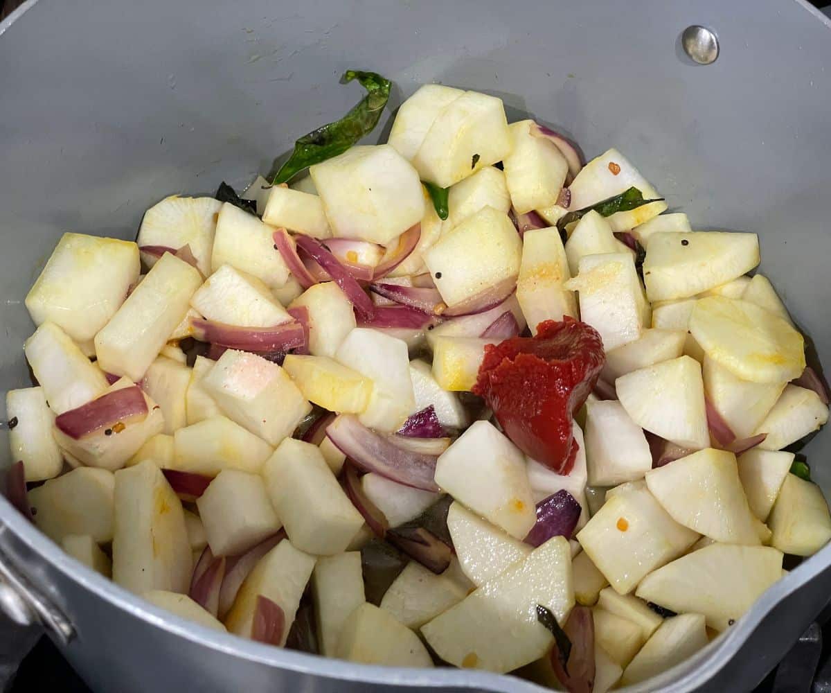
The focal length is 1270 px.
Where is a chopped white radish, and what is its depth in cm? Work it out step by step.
Position in the image: (714, 581)
Endpoints: (637, 594), (780, 568)
Size in pixels = √((780 - 637)² + (594 - 568)²) = 145 px
Actual size ≈ 3.4 cm
Depth = focal length × actual size / size in pixels = 1270 × 3.4 / 145 = 29.8 cm
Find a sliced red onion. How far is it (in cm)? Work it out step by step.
Position in the image: (381, 454)
Endpoints: (328, 426), (438, 486)
Size in pixels = √((438 - 328)² + (486 - 426)²) = 125 px
Actual size ≈ 3.2 cm
Depth = focal length × actual size / size in pixels = 1270 × 3.2 / 125 = 32.5 cm
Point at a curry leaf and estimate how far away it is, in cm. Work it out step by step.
Position in the image: (339, 128)
Endpoints: (273, 183), (389, 82)
Size in pixels = √((389 - 273)² + (183 - 82)²) = 154 px
Actual size ≈ 4.4 cm
Depth = focal length × actual size / size in pixels = 1270 × 4.4 / 154 = 36.3 cm
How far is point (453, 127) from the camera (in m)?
0.350
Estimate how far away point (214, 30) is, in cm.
33.9
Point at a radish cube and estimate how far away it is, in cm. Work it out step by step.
Position in the image: (147, 318)
Endpoints: (109, 371), (187, 262)
Size in pixels = √((187 - 109)² + (371 - 262)²) = 134 px
Actual size ≈ 3.5 cm
Depth = focal length × actual size / size in pixels = 1270 × 3.5 / 134 = 33.2 cm
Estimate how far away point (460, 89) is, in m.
0.365
